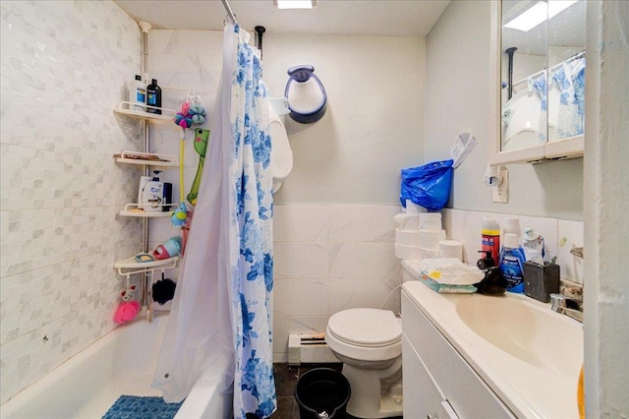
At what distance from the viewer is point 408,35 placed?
1741 millimetres

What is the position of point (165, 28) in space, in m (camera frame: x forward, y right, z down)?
(1.69, -0.99, -1.20)

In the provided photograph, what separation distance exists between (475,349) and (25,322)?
152 centimetres

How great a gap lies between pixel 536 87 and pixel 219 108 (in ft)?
3.75

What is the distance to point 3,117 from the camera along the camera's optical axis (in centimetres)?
91

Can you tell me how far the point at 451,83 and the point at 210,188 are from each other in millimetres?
1392

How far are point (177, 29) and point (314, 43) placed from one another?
920 mm

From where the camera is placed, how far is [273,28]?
1.68 m

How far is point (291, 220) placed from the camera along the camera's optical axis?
173 centimetres

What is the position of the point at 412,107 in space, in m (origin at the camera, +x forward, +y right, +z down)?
(1.77, 0.68, -0.71)

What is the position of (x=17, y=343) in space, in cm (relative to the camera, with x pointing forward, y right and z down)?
(95, -111, 50)

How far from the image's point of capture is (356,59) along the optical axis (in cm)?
175

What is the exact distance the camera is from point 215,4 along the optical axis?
1479 mm

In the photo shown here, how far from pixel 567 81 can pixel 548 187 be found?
310 mm

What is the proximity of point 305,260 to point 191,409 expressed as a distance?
1.00m

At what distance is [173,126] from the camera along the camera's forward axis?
170 centimetres

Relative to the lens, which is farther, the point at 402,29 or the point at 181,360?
the point at 402,29

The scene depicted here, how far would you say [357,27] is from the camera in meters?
1.66

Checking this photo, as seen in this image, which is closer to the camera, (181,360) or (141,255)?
(181,360)

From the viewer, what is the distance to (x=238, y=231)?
1.02 metres
